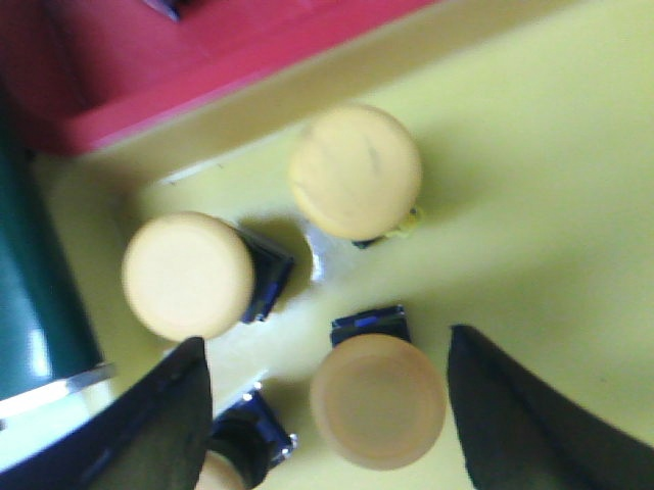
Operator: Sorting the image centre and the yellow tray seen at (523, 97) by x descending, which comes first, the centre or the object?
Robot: the object
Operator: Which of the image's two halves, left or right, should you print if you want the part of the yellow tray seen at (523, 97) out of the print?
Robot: left
